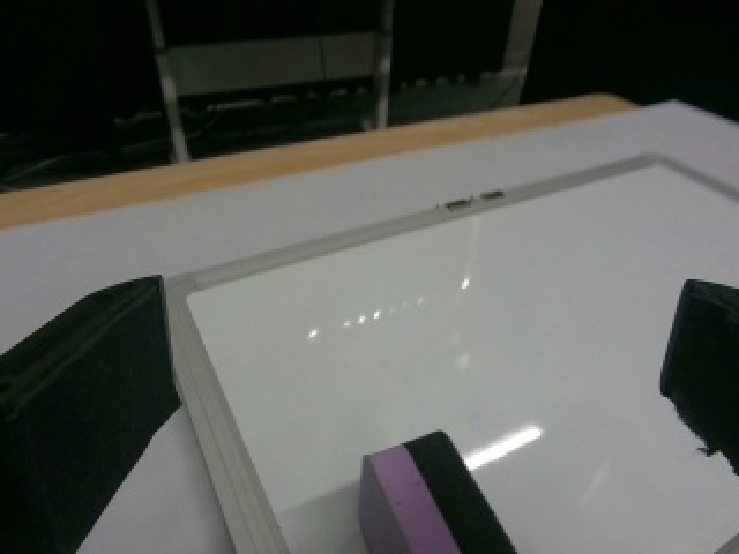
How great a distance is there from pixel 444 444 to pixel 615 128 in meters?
0.494

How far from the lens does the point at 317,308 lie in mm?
281

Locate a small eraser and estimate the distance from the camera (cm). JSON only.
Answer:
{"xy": [435, 492], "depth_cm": 14.5}

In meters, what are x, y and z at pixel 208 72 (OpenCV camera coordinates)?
(-0.499, -0.634, 1.549)

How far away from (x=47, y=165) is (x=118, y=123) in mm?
250

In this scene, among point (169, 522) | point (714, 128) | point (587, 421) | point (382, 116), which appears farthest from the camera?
point (382, 116)

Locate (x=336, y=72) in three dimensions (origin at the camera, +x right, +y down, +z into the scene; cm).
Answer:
(-11.7, -70.9, 173.6)

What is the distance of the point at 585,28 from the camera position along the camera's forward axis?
40.32 inches

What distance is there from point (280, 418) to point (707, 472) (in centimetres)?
18.8

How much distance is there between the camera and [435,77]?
2.286 metres

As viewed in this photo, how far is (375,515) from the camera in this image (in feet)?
0.528

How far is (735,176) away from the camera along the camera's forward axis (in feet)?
1.501

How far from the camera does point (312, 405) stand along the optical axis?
23.1cm

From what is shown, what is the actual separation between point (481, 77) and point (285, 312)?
94.03 inches

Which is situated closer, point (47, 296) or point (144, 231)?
point (47, 296)

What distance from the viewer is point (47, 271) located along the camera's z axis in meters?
0.303

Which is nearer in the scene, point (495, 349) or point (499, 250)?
point (495, 349)

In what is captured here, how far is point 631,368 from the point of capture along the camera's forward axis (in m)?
0.259
